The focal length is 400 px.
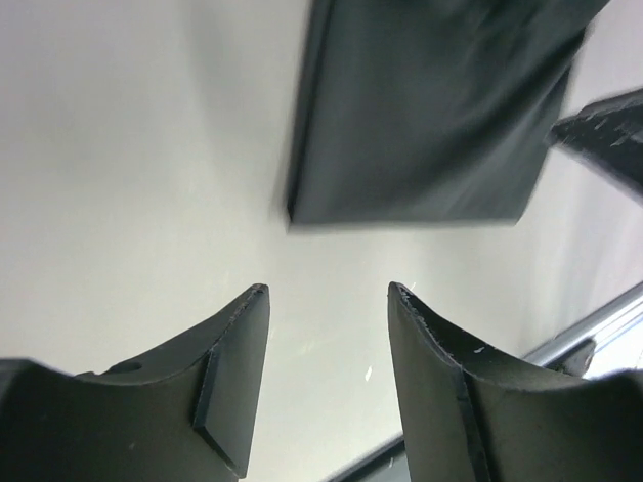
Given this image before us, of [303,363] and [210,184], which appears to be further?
[303,363]

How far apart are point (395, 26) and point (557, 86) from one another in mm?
177

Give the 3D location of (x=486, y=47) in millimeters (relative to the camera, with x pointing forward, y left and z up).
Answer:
(275, -115, 135)

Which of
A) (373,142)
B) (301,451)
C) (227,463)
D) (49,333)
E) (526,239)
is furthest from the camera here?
(526,239)

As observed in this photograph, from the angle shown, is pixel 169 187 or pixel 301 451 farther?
pixel 301 451

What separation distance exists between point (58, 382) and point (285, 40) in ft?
0.705

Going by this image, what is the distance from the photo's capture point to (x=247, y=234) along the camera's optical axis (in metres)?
0.252

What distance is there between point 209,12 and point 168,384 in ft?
0.629

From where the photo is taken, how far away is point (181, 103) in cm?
20.4

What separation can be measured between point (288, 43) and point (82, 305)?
0.601 ft

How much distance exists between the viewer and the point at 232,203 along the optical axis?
239 mm

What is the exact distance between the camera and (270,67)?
21.9cm

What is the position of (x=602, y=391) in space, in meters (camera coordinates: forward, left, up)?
(0.037, -0.026, -0.014)

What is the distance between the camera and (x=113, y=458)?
0.168ft

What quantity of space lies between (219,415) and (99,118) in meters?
0.164

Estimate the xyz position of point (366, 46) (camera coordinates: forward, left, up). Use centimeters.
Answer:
(23.4, -2.6, 11.4)

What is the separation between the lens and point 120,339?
0.238m

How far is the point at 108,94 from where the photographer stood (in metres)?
0.187

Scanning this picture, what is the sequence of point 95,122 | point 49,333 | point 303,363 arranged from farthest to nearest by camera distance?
point 303,363 → point 49,333 → point 95,122

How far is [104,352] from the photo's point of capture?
0.775 ft

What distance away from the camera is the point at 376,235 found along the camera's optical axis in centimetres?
30.6

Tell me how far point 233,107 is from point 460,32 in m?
0.159

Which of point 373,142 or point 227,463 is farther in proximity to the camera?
point 373,142
